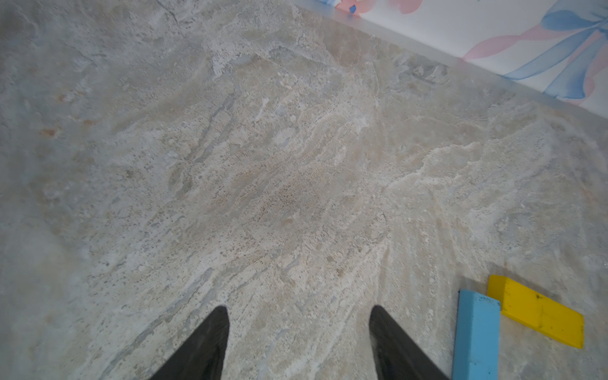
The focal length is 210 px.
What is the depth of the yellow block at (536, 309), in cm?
19.2
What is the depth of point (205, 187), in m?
0.175
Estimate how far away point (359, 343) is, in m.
0.174
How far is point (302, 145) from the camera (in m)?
0.200
